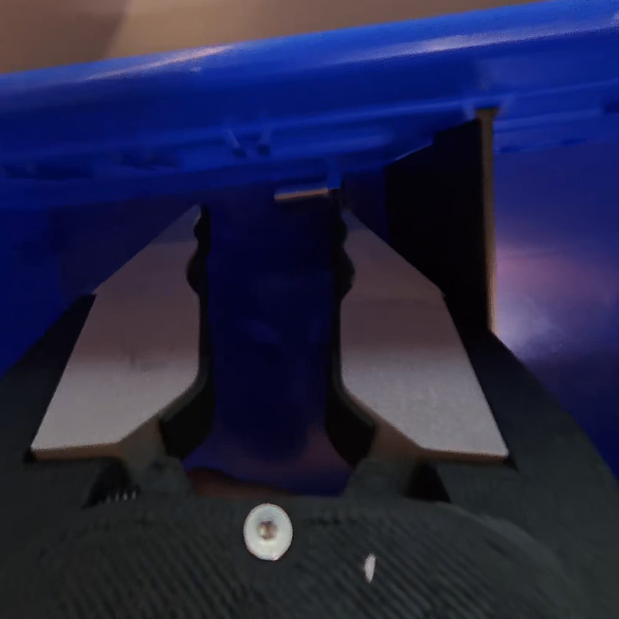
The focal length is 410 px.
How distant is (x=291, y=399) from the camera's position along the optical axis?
0.174m

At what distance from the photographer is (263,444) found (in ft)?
0.587

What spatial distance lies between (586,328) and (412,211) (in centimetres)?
10.1

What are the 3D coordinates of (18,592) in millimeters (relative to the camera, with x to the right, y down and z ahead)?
(-32, 30, 47)

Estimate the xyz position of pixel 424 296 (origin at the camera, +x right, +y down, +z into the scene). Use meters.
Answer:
(0.025, -0.004, 0.096)

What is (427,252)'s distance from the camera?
0.390ft

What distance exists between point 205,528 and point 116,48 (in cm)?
15.5

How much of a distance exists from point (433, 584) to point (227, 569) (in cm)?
2.3

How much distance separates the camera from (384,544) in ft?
0.180

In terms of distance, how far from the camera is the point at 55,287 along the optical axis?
150mm

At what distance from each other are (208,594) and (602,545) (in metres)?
0.050

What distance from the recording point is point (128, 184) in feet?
0.382

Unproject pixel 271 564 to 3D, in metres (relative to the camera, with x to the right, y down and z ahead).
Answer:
(-0.005, 0.029, 0.052)

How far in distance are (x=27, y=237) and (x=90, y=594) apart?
4.97 inches

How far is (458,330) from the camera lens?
89 millimetres

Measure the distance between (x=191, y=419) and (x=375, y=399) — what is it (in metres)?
0.032

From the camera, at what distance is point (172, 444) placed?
7.3 cm

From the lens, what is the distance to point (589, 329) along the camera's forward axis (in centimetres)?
17.7
